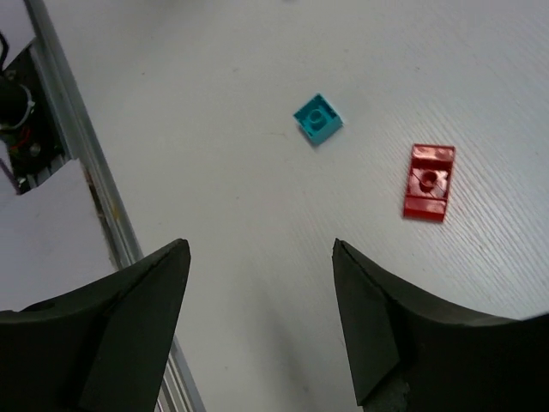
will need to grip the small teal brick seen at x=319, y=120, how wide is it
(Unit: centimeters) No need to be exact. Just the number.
3

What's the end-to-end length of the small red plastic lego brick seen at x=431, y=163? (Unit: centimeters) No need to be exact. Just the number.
6

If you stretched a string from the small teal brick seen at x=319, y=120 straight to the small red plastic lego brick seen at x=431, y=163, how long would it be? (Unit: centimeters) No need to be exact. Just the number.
10

